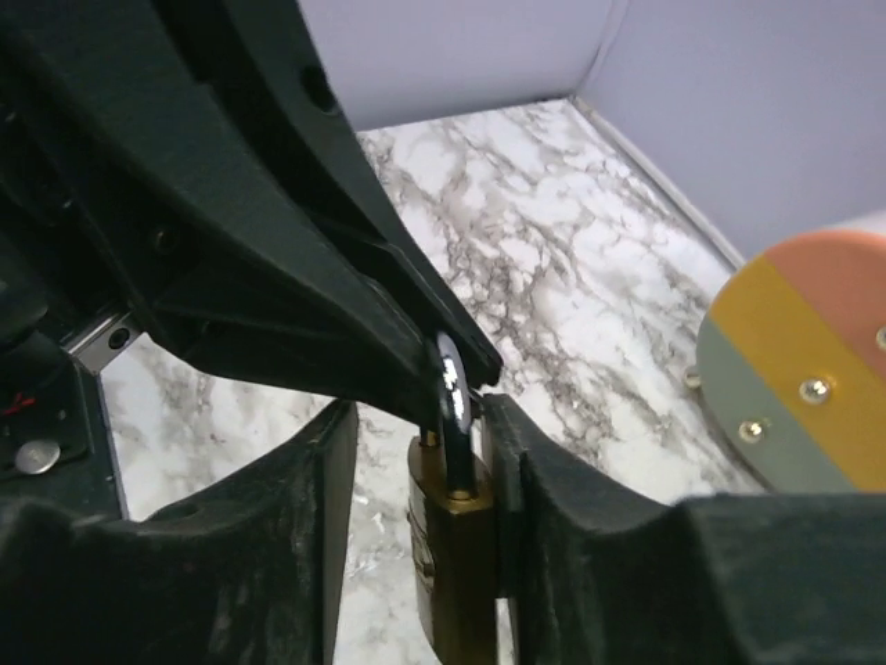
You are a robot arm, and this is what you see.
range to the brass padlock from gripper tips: 4.5cm
